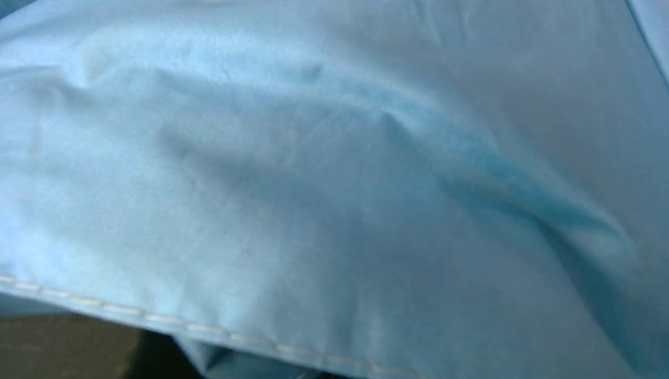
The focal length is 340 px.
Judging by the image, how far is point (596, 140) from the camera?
0.172 m

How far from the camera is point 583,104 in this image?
7.10 inches

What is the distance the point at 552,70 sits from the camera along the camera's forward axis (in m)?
0.190

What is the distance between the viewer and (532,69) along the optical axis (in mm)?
192
